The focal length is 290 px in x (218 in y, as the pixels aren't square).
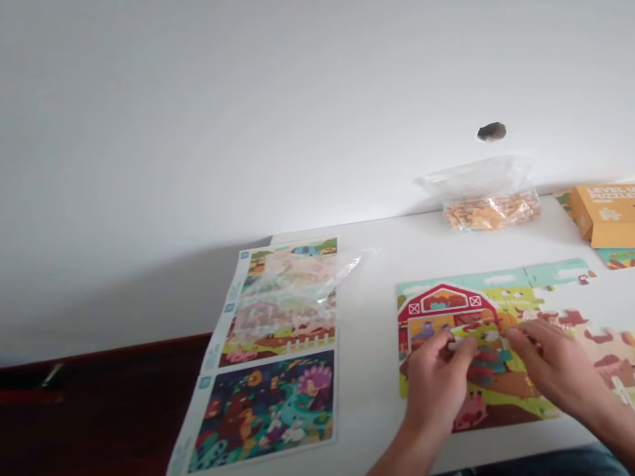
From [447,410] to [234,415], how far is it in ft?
0.910

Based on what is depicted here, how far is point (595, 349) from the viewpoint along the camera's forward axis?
0.293 m

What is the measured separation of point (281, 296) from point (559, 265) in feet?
1.385

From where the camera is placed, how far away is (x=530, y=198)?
1.348 feet

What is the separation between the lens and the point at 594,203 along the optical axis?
34.1 centimetres

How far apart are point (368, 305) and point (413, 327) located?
0.275 ft

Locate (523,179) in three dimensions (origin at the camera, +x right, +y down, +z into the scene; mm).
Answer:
(327, -125, 399)

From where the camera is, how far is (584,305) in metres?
0.322

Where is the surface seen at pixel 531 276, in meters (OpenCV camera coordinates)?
(0.309, 0.089, 0.380)

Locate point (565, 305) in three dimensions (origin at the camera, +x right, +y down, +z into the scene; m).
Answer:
(0.331, 0.139, 0.335)

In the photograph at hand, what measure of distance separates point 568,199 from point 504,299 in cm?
29.2

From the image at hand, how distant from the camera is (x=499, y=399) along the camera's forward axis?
323 millimetres

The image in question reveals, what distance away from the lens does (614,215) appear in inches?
12.39

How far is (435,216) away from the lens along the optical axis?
0.522 meters

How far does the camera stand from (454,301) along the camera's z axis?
0.416m

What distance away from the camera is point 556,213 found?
41.7cm

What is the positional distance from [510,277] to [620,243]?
19.7cm

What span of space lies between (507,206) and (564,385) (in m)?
0.332
